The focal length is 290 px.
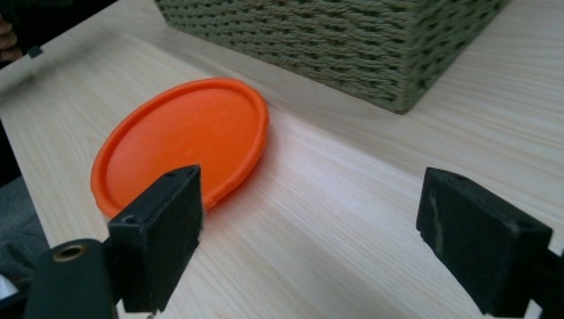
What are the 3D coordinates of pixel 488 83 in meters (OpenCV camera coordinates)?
(0.153, -0.056, 0.211)

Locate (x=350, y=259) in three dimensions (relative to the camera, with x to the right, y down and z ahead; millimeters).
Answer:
(39, 57, 163)

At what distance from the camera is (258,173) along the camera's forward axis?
0.711ft

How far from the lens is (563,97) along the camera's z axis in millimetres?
189

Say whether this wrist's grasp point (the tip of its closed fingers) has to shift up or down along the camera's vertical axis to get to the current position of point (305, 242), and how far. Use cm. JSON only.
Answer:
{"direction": "down", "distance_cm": 4.4}

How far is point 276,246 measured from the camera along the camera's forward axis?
0.179m

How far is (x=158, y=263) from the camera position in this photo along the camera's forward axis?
2.62 inches

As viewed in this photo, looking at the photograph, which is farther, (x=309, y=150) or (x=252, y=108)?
(x=252, y=108)

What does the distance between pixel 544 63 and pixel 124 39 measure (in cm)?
50.4

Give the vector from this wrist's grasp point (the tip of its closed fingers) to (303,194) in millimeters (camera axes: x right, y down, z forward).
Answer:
(6, 17, 83)

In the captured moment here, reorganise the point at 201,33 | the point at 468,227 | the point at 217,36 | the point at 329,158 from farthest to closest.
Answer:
the point at 201,33 > the point at 217,36 > the point at 329,158 > the point at 468,227

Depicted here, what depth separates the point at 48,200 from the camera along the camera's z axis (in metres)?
0.261

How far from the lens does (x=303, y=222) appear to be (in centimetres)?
18.3

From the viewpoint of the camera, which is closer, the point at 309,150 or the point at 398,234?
the point at 398,234

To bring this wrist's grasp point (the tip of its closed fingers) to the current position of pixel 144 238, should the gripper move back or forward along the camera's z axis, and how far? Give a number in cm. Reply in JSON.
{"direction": "back", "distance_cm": 5.1}

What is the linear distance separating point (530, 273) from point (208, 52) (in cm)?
35.3

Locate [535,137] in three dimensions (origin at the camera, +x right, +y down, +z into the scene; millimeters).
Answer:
(157, -14, 177)

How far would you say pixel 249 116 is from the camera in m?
0.240

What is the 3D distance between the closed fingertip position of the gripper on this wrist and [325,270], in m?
0.077

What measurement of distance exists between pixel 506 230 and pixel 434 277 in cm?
10.0

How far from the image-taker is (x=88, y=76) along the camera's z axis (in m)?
0.395

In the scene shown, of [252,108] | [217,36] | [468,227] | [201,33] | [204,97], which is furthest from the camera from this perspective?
[201,33]

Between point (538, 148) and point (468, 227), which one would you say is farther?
point (538, 148)

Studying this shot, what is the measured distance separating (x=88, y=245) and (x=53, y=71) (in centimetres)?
51.2

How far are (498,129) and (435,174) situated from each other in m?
0.140

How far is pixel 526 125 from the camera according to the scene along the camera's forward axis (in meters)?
0.183
